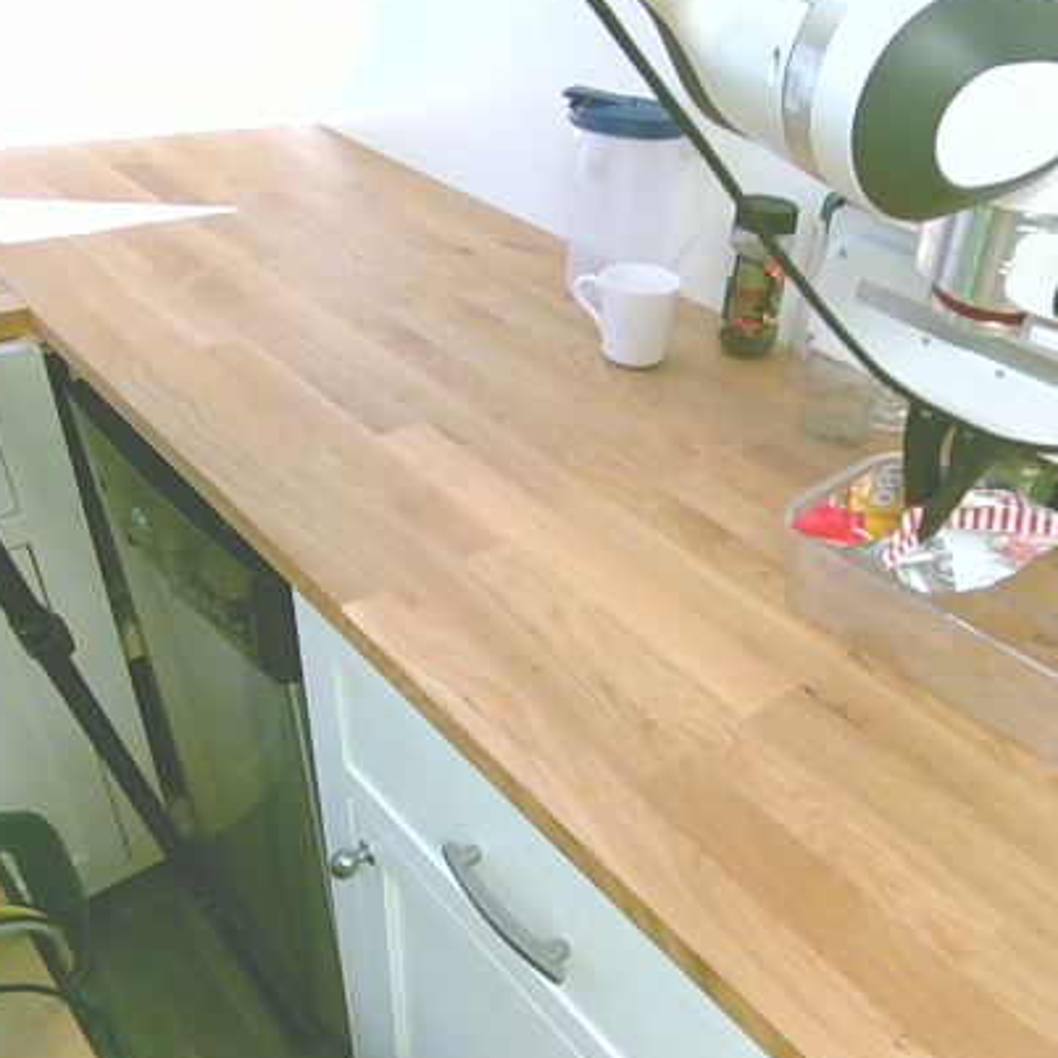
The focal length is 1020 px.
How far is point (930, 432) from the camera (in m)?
0.580
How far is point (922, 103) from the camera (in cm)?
36.9
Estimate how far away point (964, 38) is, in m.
0.360
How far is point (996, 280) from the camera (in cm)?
47.5
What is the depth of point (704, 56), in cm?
44.8
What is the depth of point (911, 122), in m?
0.374
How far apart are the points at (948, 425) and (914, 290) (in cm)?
7.9
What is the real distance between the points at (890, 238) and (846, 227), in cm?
3.4
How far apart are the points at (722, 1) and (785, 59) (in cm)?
5.2
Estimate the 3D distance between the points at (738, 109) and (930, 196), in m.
0.105
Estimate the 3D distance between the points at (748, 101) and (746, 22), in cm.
2.9
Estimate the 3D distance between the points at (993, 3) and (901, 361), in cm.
21.7
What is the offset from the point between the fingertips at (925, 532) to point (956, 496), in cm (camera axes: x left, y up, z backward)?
-0.7, 1.8, 4.1
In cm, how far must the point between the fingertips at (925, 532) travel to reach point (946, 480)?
5.2
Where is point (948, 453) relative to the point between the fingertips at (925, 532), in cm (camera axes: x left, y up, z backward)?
0.2, 4.0, 5.5
